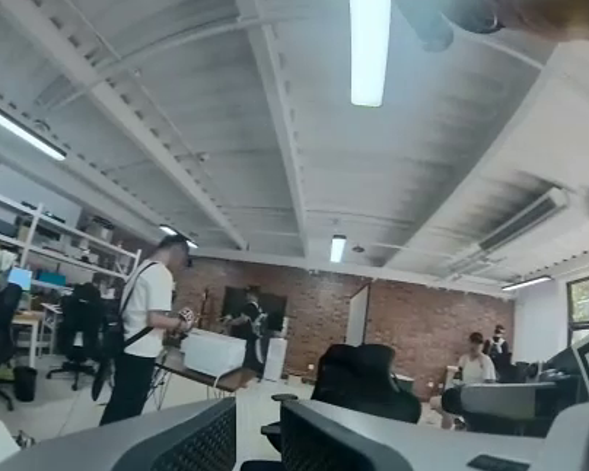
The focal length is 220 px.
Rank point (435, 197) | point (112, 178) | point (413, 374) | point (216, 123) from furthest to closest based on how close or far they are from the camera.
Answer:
point (413, 374) → point (112, 178) → point (435, 197) → point (216, 123)

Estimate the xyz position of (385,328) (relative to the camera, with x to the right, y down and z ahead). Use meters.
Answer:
(1.884, 1.800, 4.073)

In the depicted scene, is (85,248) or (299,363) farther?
(299,363)

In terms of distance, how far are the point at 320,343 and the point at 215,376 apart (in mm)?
3357

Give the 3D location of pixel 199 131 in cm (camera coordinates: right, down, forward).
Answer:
(-94.6, -110.9, 215.3)

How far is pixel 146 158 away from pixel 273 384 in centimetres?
425.7

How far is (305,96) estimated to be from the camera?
1.733 m

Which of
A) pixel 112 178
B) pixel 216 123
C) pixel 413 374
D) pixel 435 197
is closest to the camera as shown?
pixel 216 123

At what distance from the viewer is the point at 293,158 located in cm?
216.7

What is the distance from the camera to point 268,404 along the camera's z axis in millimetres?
2575

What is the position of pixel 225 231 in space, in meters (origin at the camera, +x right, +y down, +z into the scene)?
(-1.313, -0.112, 4.144)

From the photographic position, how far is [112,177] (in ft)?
9.661

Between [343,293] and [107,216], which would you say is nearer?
[107,216]

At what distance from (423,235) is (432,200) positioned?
0.920m

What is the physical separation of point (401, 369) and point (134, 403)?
4.527 meters

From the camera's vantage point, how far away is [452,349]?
3.677m

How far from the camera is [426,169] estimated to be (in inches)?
86.46

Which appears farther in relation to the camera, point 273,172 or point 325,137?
point 273,172

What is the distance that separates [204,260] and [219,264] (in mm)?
410

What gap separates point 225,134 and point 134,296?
5.881 feet

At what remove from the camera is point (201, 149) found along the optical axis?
2.398 meters

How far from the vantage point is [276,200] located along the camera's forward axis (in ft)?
10.776

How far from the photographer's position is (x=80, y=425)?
86.4 cm
